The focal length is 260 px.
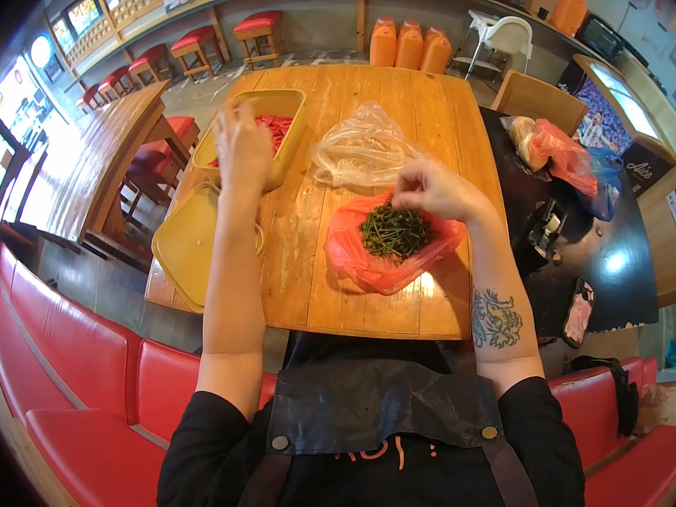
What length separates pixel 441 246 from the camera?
0.34 m

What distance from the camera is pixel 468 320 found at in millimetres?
318

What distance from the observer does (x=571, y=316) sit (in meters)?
0.35

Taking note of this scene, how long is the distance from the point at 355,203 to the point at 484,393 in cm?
29.6

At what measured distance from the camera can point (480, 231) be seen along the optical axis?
0.25m

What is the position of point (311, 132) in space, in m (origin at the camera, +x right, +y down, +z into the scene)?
(-0.053, -0.221, 0.441)

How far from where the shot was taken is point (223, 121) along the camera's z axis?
10.06 inches

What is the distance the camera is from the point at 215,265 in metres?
0.28

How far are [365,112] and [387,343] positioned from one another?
403 mm

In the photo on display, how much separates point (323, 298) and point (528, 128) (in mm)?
586

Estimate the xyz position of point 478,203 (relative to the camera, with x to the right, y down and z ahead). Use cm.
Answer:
(14.7, -5.4, 24.4)

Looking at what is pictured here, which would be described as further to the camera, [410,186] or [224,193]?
[410,186]

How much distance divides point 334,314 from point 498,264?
0.21 m

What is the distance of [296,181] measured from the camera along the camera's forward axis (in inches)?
16.05

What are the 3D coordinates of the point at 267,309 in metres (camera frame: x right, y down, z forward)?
(-0.096, 0.076, 0.340)

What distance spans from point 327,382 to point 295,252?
184mm

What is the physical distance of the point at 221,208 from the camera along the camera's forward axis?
0.889ft

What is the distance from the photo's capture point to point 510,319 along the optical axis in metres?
0.24

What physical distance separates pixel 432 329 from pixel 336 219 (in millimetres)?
197
